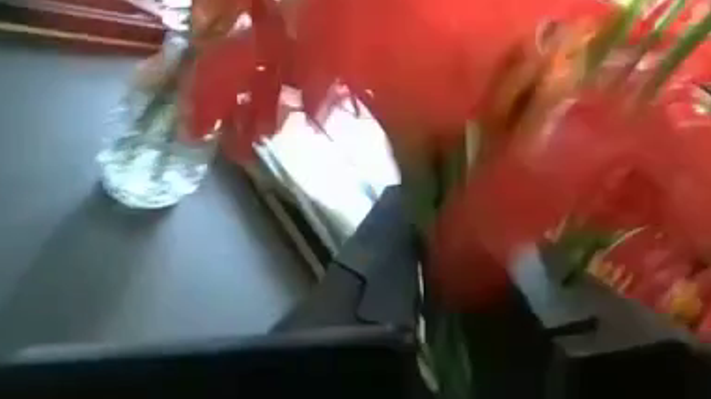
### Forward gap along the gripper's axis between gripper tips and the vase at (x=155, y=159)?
265 mm

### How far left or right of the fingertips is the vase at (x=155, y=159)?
Left 170 mm

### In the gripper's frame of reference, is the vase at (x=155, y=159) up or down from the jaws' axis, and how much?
Down 113 mm

